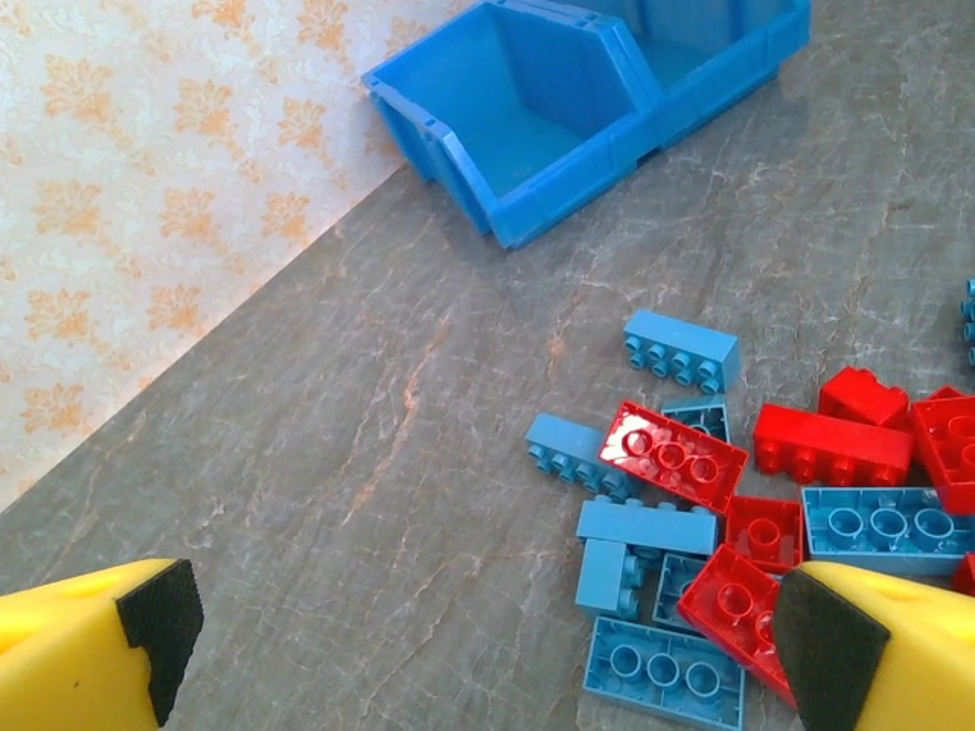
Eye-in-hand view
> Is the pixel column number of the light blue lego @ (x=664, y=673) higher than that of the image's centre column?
yes
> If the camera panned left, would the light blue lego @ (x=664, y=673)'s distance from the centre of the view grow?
yes
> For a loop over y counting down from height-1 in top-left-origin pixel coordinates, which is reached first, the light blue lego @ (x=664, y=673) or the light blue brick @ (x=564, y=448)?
the light blue lego
